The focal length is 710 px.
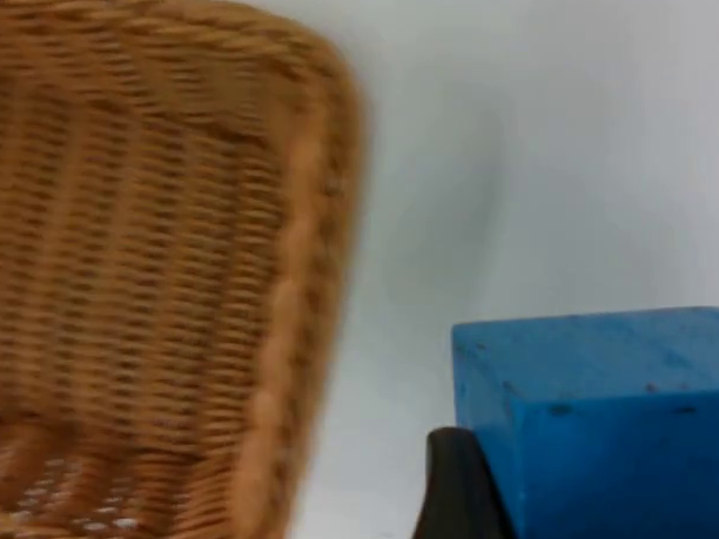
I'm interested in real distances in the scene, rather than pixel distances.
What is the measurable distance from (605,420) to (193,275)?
22.2cm

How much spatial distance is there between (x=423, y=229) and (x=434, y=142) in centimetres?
3.6

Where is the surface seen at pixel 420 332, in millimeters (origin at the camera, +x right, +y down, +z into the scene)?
(24, 26, 289)

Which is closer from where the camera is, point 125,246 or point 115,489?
point 115,489

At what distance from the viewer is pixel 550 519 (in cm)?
8.4

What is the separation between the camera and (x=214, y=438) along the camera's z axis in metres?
0.277

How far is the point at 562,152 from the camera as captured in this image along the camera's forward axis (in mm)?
289

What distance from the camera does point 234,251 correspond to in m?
0.283

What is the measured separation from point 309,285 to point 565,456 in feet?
0.497

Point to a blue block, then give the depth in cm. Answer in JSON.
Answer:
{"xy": [606, 422], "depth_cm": 8.3}

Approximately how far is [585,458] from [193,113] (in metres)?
0.235

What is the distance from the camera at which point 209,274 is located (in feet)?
0.927

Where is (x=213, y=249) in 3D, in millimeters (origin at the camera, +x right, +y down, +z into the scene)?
(-58, -8, 284)

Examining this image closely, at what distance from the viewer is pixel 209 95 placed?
0.268m

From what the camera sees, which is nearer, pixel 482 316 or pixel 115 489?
pixel 115 489

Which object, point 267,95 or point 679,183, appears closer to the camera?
point 267,95

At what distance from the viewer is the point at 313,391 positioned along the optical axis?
0.229 metres

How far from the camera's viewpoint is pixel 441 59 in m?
0.294
